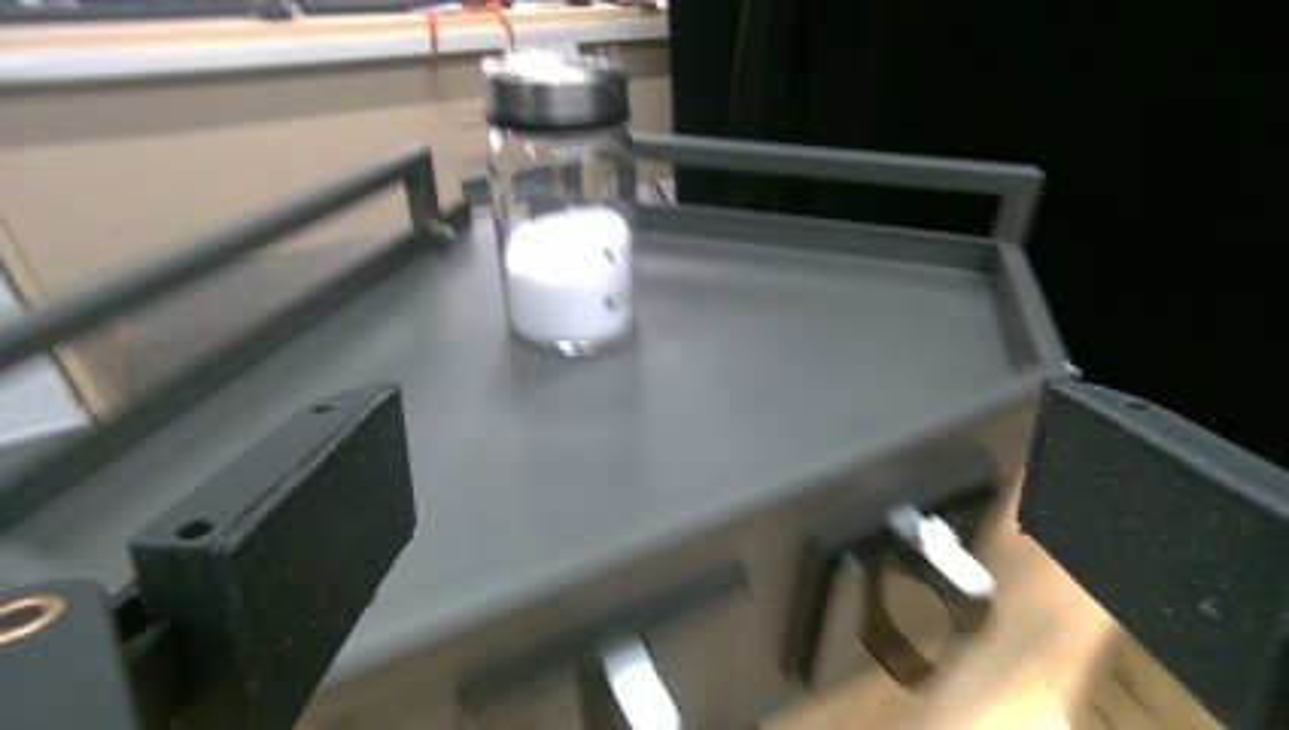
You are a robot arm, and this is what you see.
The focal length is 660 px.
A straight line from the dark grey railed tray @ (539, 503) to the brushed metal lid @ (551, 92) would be 15.7 cm long.
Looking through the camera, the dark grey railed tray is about 22.9 cm away.
